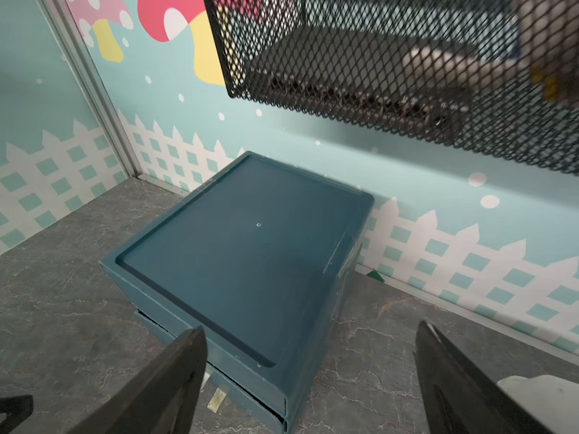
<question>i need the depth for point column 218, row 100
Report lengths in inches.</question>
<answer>18.2 in</answer>
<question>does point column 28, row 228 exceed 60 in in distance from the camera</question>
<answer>No</answer>
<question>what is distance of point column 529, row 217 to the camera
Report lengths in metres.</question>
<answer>0.311 m</answer>
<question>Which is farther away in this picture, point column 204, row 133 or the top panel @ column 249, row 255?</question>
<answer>Point column 204, row 133</answer>
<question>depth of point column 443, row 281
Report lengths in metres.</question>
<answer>0.436 m</answer>
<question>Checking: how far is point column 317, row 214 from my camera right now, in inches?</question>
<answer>10.4 in</answer>
